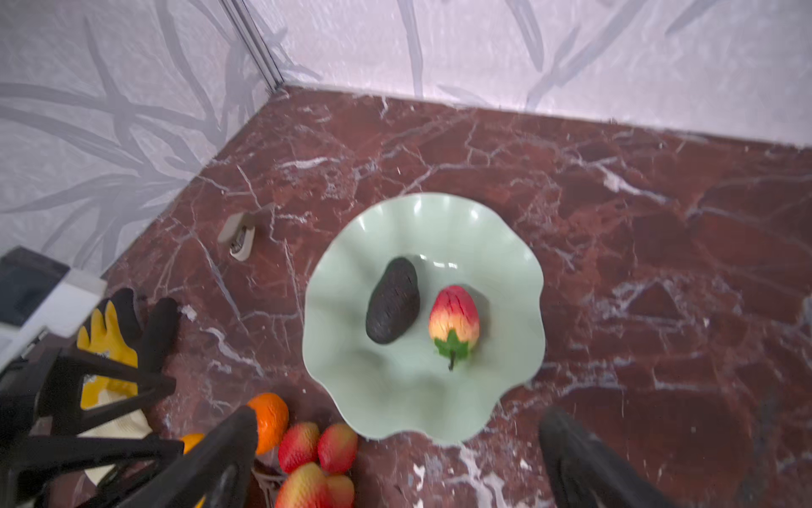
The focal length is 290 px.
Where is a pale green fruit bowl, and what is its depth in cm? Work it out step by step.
Location: (393, 387)
Edge pixels: (304, 311), (542, 323)
Apparent size = √((542 - 304)² + (323 - 311)²) = 238 px
Physical size ≈ 21.3 cm
Depth = focal length · physical size / apparent size = 290 · 21.3 / 238 = 26.0 cm
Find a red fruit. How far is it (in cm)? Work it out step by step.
Location: (339, 438)
Edge pixels: (318, 448), (356, 448)
Apparent size = 356 - 318 = 38 px
Physical size ≈ 3.3 cm
Depth = focal length · physical size / apparent size = 290 · 3.3 / 38 = 25.2 cm
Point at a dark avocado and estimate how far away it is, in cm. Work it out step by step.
Location: (393, 309)
Edge pixels: (374, 341), (414, 268)
Apparent size = √((414 - 374)² + (341 - 268)²) = 83 px
Physical size ≈ 8.0 cm
Depth = focal length · physical size / apparent size = 290 · 8.0 / 83 = 28.0 cm
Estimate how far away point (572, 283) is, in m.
0.302
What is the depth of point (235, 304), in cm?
38.7
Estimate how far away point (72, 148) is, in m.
0.471
